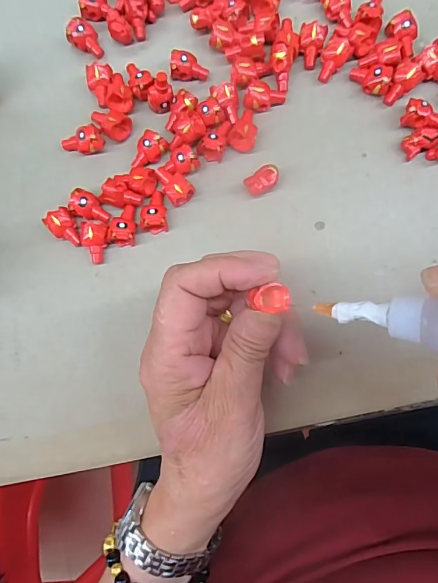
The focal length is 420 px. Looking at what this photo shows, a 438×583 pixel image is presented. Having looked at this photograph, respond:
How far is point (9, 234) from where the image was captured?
26.6 centimetres

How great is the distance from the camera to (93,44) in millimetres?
275

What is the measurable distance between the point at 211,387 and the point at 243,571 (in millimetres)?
141

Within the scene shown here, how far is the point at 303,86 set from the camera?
0.27 meters

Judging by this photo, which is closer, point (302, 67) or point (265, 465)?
point (302, 67)

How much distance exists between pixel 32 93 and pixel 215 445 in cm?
24.8

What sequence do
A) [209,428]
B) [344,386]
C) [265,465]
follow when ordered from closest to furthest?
[209,428] → [344,386] → [265,465]

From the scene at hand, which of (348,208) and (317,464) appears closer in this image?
(348,208)

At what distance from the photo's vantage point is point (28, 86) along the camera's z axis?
275 mm

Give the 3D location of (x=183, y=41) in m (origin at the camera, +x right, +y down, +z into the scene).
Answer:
(-0.024, -0.168, 0.282)

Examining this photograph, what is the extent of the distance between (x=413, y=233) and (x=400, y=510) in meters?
0.17

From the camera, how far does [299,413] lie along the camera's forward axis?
0.25 meters

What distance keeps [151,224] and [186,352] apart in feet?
0.32

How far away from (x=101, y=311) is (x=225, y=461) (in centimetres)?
12.2

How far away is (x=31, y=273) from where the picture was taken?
0.26 meters

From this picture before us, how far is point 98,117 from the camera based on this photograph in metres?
0.27

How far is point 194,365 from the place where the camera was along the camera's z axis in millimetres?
187

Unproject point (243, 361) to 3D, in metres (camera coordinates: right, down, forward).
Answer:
(0.011, 0.031, 0.189)

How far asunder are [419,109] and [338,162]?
0.173ft

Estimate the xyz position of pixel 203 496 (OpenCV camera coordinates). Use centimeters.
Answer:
(-0.7, 9.3, 19.0)

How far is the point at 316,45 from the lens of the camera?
0.26 metres

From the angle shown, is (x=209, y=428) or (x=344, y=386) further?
(x=344, y=386)

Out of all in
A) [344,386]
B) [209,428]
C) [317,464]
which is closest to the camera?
[209,428]
